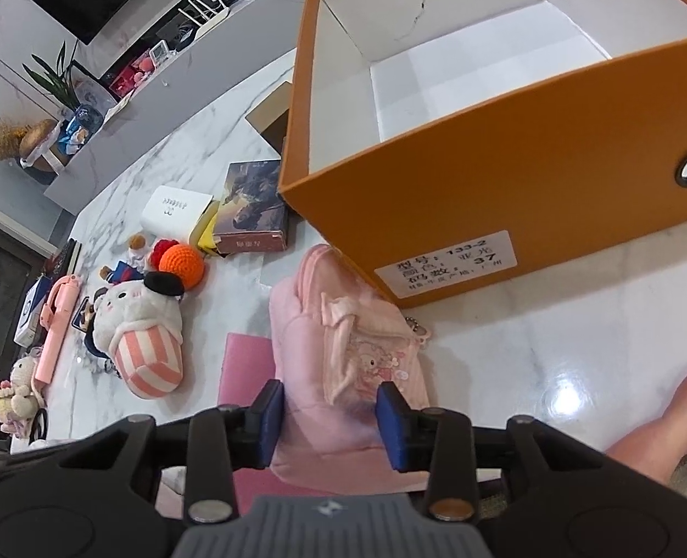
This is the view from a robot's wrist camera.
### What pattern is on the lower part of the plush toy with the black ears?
It has pinkish-orange and white stripes.

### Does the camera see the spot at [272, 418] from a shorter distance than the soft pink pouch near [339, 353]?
yes

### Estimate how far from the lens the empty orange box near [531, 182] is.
15.2 cm

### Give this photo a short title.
Gripper over a cluttered marble table

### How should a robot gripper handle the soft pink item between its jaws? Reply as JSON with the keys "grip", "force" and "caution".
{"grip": "close the jaws on both sides of the fabric body", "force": "gentle but firm enough that the soft fabric does not slip", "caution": "lift clear of the box beside it so the fabric does not snag"}

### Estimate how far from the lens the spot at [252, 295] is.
31.6 cm

